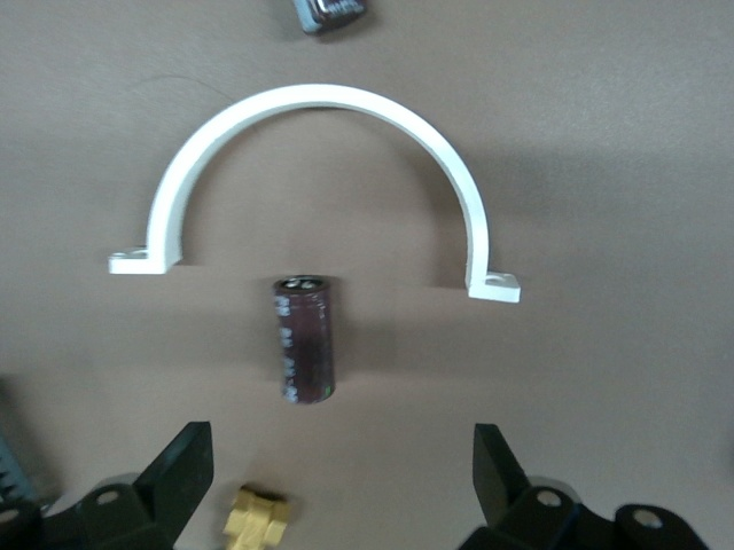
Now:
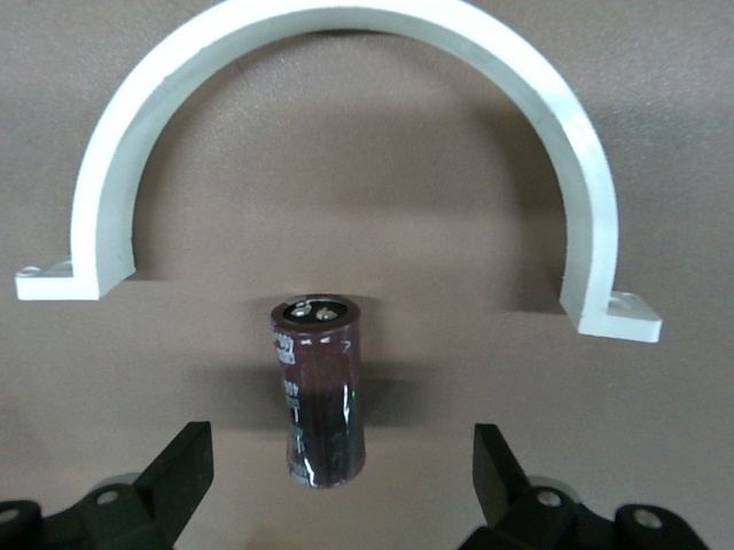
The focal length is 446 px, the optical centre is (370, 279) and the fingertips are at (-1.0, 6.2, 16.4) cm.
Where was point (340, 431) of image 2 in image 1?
[317, 364]
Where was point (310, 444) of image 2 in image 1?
[297, 372]
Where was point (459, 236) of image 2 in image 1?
[396, 236]
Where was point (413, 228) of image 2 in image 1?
[366, 231]
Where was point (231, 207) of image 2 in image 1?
[246, 217]
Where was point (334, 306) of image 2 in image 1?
[314, 281]
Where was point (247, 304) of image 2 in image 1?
[256, 281]
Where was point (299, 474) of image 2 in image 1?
[289, 395]
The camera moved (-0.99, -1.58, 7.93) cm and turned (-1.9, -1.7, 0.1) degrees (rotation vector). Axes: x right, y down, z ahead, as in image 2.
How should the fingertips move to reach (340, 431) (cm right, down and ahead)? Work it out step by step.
Same point in image 1: (317, 364)
Lens distortion: small
Corrected for the turn = (317, 364) rotated by (1.9, 1.7, -0.1) degrees = (331, 349)
Disparity in y = 349 − 431 = -82 px
Pixels from centre = 349 − 279 = 70 px
Depth = (focal length × move down − pixels from centre × move ahead) / disparity = (446 × (-1.58) − 70 × 7.93) / (-82) = (-704.68 − 555.1) / (-82) = -1259.78 / (-82) = 15.4 cm
Right of the camera = (x − centre x) × depth / focal length = (340 − 370) × 15.4 / 446 = -1.0 cm
Down from the camera = (y − centre y) × depth / focal length = (431 − 279) × 15.4 / 446 = 5.2 cm
From the fingertips = (right, down, depth) − fingertips = (-1.0, 5.2, 15.4) − (-1.0, 6.2, 16.4) = (0.0, -1.0, -1.0) cm
Between the fingers? maybe
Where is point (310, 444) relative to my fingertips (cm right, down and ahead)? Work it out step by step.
Same point in image 1: (297, 372)
Lens distortion: small
Corrected for the turn = (297, 372) rotated by (1.9, 1.7, -0.1) degrees = (311, 356)
Disparity in y = 356 − 444 = -88 px
Pixels from centre = 356 − 279 = 77 px
Depth = (focal length × move down − pixels from centre × move ahead) / disparity = (446 × (-1.58) − 77 × 7.93) / (-88) = (-704.68 − 610.61) / (-88) = -1315.29 / (-88) = 14.9 cm
Right of the camera = (x − centre x) × depth / focal length = (310 − 370) × 14.9 / 446 = -2.0 cm
Down from the camera = (y − centre y) × depth / focal length = (444 − 279) × 14.9 / 446 = 5.5 cm
From the fingertips = (right, down, depth) − fingertips = (-2.0, 5.5, 14.9) − (-1.0, 6.2, 16.4) = (-1.0, -0.7, -1.5) cm
Between the fingers? yes
